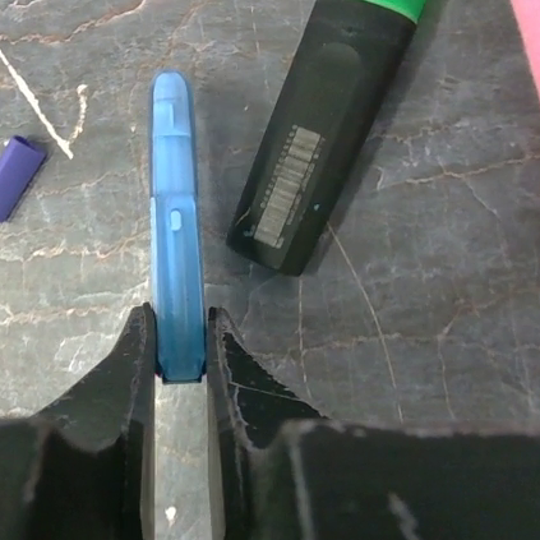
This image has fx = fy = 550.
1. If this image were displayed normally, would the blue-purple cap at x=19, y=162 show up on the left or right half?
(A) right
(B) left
B
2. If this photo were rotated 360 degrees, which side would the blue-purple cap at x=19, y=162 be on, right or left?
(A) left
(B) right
A
